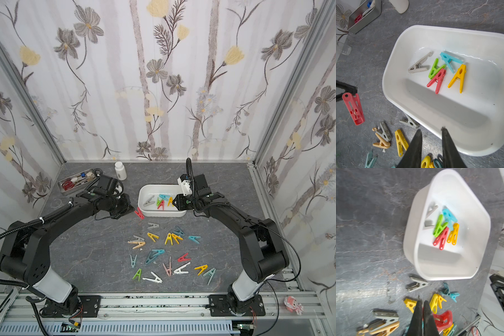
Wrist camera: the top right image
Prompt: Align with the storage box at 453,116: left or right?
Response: right

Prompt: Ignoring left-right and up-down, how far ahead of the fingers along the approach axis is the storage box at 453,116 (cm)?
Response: 8.3

